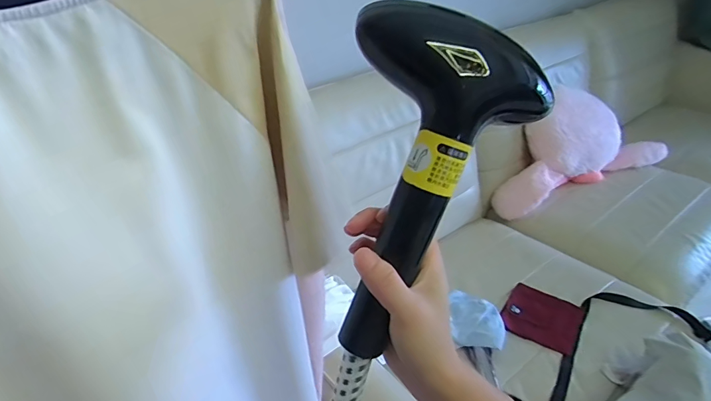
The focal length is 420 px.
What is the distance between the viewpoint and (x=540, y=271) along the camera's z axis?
4.085 feet

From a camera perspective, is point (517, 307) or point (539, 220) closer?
point (517, 307)

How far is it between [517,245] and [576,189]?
0.316 meters

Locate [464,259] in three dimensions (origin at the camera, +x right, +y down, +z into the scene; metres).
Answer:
(0.352, 0.189, 1.352)

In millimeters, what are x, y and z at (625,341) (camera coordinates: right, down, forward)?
(615, 322, 957)

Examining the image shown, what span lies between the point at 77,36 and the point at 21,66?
0.108 ft

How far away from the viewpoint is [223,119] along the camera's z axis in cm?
31.7

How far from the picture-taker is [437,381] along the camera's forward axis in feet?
0.951

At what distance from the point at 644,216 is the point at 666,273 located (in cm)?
18.3

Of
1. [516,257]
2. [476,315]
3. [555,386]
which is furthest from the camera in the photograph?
[516,257]

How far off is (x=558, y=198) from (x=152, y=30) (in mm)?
1370

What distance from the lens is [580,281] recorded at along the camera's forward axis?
1180 mm

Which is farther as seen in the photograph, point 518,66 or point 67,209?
point 518,66

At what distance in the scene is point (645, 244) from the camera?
126.1 cm

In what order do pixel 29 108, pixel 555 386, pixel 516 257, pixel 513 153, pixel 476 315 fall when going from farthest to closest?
pixel 513 153 > pixel 516 257 > pixel 476 315 > pixel 555 386 > pixel 29 108

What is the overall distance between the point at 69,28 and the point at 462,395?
1.115 ft

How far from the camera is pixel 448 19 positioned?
274 mm

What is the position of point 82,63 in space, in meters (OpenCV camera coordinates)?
(-0.161, -0.081, 0.247)

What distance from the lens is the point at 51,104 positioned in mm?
242

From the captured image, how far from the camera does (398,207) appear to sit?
0.913 ft

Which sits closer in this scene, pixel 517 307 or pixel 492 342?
pixel 492 342

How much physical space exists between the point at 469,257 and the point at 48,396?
1219 millimetres

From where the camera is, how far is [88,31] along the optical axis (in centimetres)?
24.4
